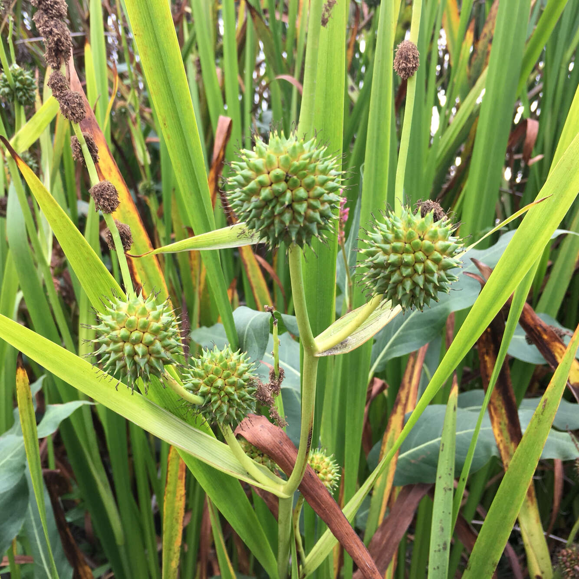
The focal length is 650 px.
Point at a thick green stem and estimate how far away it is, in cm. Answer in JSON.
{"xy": [306, 369], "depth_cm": 16.7}
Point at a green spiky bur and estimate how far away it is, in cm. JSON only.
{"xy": [286, 190], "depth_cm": 14.3}
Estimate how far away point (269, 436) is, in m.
0.191
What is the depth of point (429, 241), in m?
0.155
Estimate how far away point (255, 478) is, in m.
0.184
